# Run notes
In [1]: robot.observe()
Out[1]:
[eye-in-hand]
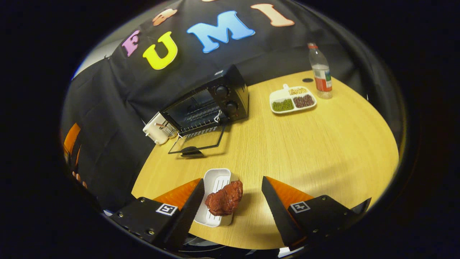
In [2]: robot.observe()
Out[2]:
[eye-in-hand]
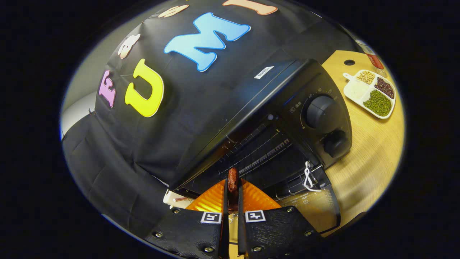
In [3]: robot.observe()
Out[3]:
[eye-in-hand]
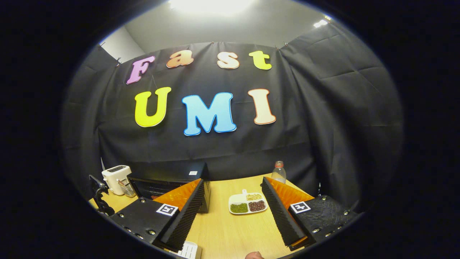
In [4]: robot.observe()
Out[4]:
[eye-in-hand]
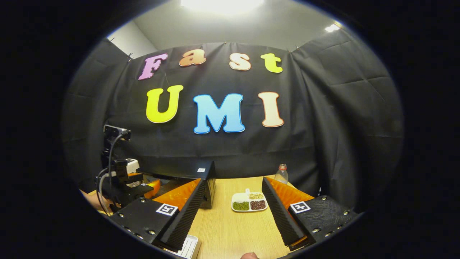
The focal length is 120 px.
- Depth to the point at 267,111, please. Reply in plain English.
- From the viewpoint of this photo, the point at 267,111 is 739 mm away.
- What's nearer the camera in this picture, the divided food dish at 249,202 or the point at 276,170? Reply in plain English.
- Comparing how far the divided food dish at 249,202 and the point at 276,170 are from the camera, the nearer is the divided food dish at 249,202.
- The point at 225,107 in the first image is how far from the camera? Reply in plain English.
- The distance between the lens and the point at 225,107 in the first image is 360 mm.
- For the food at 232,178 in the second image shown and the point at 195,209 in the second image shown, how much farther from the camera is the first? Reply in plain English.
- From the camera, the food at 232,178 in the second image shown is more distant than the point at 195,209 in the second image shown by 52 mm.
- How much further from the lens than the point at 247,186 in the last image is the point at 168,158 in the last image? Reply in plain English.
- The point at 168,158 in the last image is more remote from the camera than the point at 247,186 in the last image by 129 mm.
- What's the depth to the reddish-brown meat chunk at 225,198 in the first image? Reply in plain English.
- From where the picture was taken, the reddish-brown meat chunk at 225,198 in the first image is about 153 mm away.
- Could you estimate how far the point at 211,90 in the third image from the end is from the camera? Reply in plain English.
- From the lens, the point at 211,90 in the third image from the end is about 408 mm away.
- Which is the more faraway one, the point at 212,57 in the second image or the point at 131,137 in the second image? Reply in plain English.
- For the point at 212,57 in the second image versus the point at 131,137 in the second image, the deeper object is the point at 131,137 in the second image.
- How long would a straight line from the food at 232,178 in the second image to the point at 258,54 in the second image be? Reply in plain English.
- Taking depth into account, the food at 232,178 in the second image and the point at 258,54 in the second image are 433 mm apart.
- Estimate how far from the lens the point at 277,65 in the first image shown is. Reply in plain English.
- The point at 277,65 in the first image shown appears at a camera distance of 487 mm.
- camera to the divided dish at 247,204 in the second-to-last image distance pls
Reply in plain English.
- Relative to the camera, the divided dish at 247,204 in the second-to-last image sits at a depth of 363 mm.
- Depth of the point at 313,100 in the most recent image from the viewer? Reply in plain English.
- The distance between the camera and the point at 313,100 in the most recent image comes out to 692 mm.
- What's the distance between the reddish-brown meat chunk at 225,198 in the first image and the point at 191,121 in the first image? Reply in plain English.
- distance from the reddish-brown meat chunk at 225,198 in the first image to the point at 191,121 in the first image is roughly 408 mm
